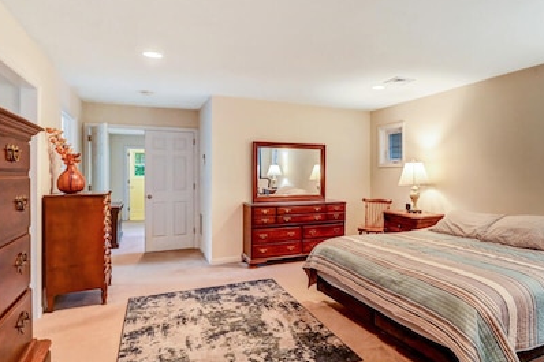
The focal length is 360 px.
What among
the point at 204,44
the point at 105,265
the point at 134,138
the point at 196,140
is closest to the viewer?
the point at 204,44

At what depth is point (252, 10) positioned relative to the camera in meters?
2.53

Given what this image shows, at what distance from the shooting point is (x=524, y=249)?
109 inches

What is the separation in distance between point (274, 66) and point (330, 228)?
269 cm

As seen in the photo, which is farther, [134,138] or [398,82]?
[134,138]

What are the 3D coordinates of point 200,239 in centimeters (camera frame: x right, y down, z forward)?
(-114, 99, 643)

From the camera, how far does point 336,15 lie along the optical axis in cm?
251

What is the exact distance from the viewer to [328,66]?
368 centimetres

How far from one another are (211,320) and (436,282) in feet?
6.66

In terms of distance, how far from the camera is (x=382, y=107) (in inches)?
228

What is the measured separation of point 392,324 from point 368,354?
0.29 meters

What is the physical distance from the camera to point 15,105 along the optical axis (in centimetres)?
356

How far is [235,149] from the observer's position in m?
5.39

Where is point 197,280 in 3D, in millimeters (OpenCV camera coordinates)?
(-844, 1196, 4592)

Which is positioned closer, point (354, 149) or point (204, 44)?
point (204, 44)

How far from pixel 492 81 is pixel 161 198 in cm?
526

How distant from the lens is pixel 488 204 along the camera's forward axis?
3829 mm

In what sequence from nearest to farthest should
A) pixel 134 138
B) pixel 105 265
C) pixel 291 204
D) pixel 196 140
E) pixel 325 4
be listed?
pixel 325 4
pixel 105 265
pixel 291 204
pixel 196 140
pixel 134 138

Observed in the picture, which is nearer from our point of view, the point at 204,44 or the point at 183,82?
the point at 204,44

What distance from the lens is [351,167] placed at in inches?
239

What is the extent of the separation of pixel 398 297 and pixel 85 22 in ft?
9.87

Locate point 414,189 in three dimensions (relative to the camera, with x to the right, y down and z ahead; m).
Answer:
(2.01, 0.11, 4.78)

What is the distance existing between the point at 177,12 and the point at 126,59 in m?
1.32
